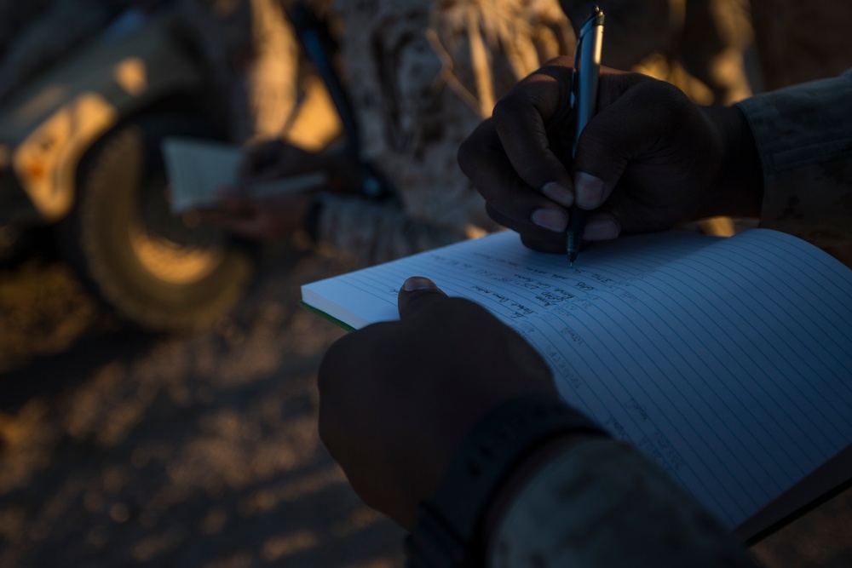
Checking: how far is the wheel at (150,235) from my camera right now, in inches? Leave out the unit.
108.9
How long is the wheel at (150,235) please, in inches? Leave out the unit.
33.5
